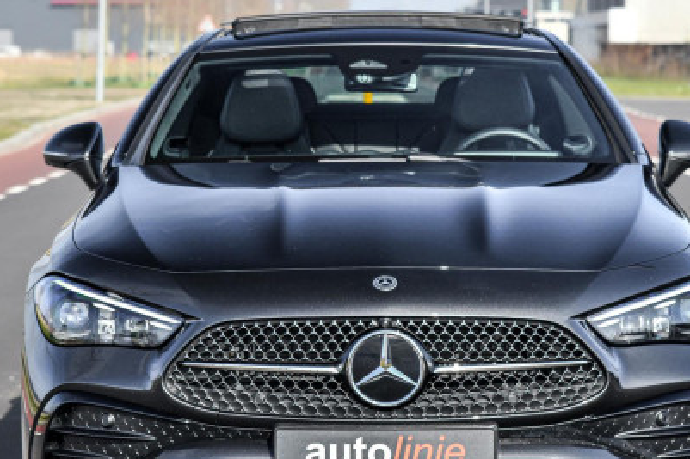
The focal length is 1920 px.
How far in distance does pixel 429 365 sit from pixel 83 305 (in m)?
0.85

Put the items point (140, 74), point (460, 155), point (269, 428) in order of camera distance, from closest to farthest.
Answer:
point (269, 428), point (460, 155), point (140, 74)

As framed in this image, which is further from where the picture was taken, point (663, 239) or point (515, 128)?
point (515, 128)

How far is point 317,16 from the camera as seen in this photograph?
6766 millimetres

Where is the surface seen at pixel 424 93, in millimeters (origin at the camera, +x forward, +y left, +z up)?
(8278, -342, 587)

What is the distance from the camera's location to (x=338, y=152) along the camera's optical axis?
6155 millimetres

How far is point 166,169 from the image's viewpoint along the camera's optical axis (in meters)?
5.73

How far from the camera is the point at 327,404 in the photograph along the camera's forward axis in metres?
4.45

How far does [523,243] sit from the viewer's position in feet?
15.5

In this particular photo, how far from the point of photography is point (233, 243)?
188 inches

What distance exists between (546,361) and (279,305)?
25.2 inches

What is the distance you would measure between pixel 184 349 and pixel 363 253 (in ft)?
1.66

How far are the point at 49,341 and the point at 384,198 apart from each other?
102 centimetres

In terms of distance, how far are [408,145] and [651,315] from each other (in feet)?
6.21

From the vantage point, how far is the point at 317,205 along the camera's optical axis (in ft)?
16.6

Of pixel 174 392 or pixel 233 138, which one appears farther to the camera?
pixel 233 138

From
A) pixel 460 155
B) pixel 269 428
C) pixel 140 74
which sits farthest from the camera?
pixel 140 74

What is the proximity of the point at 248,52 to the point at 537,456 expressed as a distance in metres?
2.42

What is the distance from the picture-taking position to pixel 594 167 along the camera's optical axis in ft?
18.5

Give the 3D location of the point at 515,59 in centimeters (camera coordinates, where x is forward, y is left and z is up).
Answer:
(639, -57, 57)

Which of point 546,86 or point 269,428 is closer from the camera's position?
point 269,428

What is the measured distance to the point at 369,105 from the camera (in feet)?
23.5

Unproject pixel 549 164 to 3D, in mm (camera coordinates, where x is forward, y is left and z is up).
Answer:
(5707, -611, 195)
